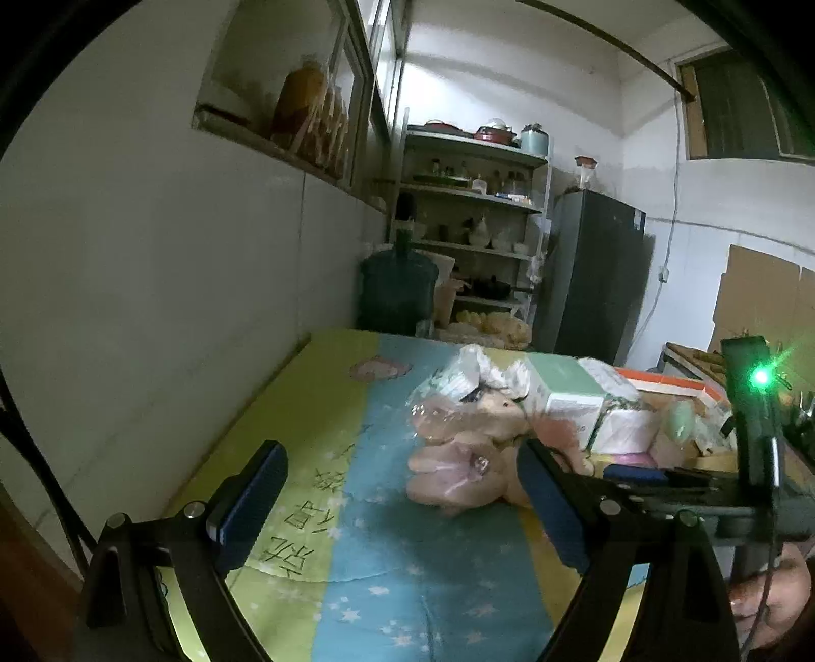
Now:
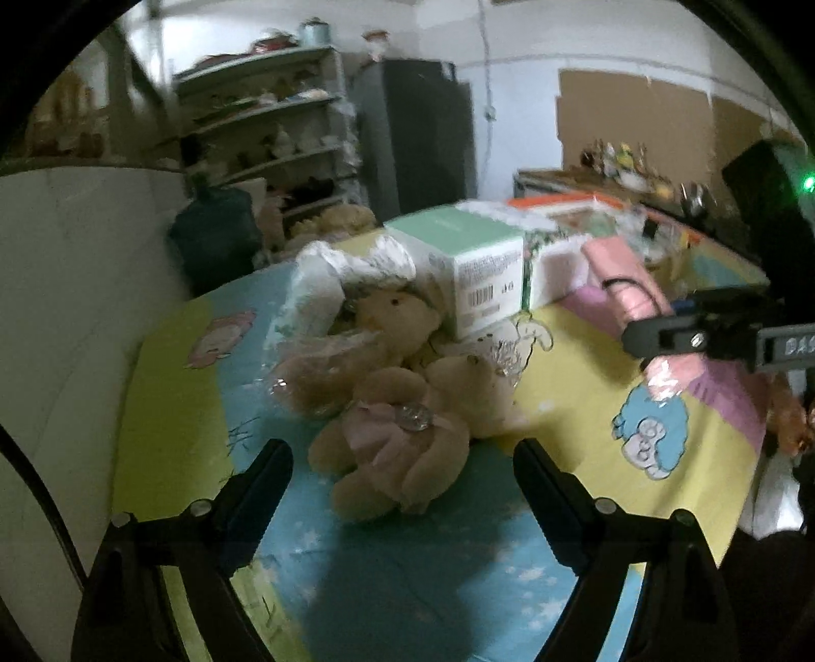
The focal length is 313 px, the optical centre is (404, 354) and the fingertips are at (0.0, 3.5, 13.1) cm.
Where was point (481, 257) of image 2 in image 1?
[569, 400]
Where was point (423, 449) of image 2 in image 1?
[472, 480]
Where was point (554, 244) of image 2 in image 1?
[626, 411]
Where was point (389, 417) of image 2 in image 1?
[466, 457]
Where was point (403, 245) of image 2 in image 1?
[528, 372]
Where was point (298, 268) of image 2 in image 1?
[459, 355]
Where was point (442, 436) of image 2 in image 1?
[487, 481]
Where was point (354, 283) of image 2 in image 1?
[487, 382]
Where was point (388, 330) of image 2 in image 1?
[495, 419]
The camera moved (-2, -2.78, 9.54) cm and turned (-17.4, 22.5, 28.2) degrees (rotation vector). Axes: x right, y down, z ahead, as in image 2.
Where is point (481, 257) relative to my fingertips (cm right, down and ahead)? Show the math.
In image 1: (569, 400)
Lens distortion: too large to triangulate
Depth ≈ 17.9 cm
Right of the camera ≈ 4.7 cm
Down from the camera ≈ -5.9 cm
From the fingertips = (right, down, depth) - fingertips = (4.7, -5.9, 17.9) - (0.0, 3.5, 13.1) = (4.7, -9.4, 4.8) cm
Between the fingers? no
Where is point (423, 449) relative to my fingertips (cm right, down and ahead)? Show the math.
In image 1: (472, 480)
Lens distortion: small
Without the rotation = (472, 480) rotated by (17.4, -22.5, -28.2) degrees = (376, 366)
Shift in y = 366 - 449 = -83 px
Pixels from centre = 366 - 354 = 12 px
Depth = (focal length × move down - pixels from centre × move ahead) / shift = (313 × (-2.78) - 12 × 9.54) / (-83) = (-870.14 - 114.48) / (-83) = -984.62 / (-83) = 11.9 cm
Right of the camera = (x - centre x) × depth / focal length = (423 - 404) × 11.9 / 313 = 0.7 cm
Down from the camera = (y - centre y) × depth / focal length = (449 - 354) × 11.9 / 313 = 3.6 cm
From the fingertips = (right, down, depth) - fingertips = (0.7, 3.6, 11.9) - (0.0, 3.5, 13.1) = (0.7, 0.1, -1.2) cm
Between the fingers? yes
